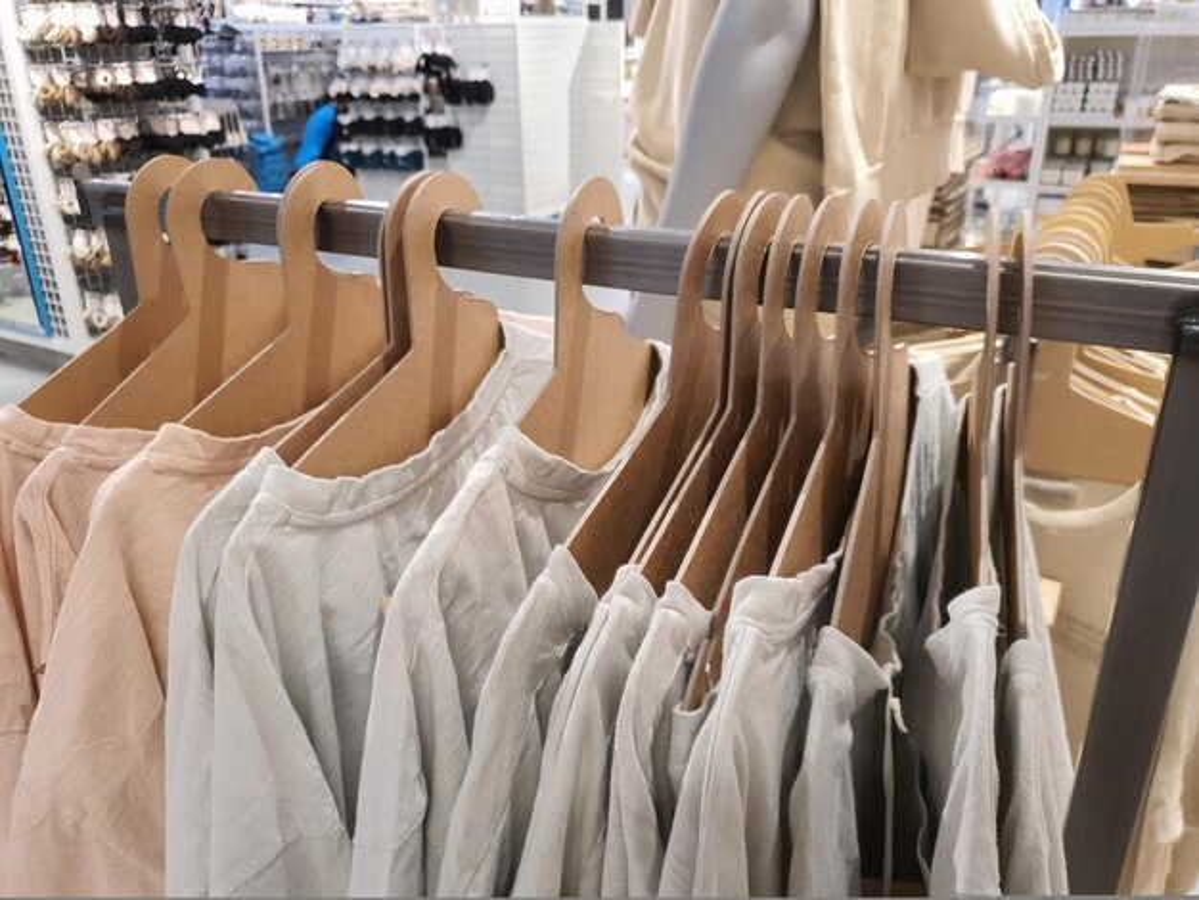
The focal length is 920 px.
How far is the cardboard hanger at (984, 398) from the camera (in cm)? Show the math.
Edge pixels: (994, 210), (972, 585)
True size ≈ 24.5 cm
Apparent size = √((994 - 972)² + (585 - 210)²) = 376 px
Distance = focal length × true size / apparent size = 920 × 24.5 / 376 = 59.9 cm
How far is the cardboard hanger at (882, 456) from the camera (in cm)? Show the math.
Edge pixels: (904, 227), (851, 641)
True size ≈ 27.9 cm
Apparent size = √((904 - 851)² + (641 - 227)²) = 417 px
Distance = focal length × true size / apparent size = 920 × 27.9 / 417 = 61.6 cm
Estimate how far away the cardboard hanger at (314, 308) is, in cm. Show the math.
Edge pixels: (347, 169), (226, 437)
True size ≈ 26.4 cm
Apparent size = √((347 - 226)² + (437 - 169)²) = 294 px
Distance = focal length × true size / apparent size = 920 × 26.4 / 294 = 82.6 cm
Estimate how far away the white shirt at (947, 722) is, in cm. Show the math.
Edge pixels: (954, 597), (954, 895)
True size ≈ 16.0 cm
Apparent size = 895 - 597 = 298 px
Distance = focal length × true size / apparent size = 920 × 16.0 / 298 = 49.4 cm
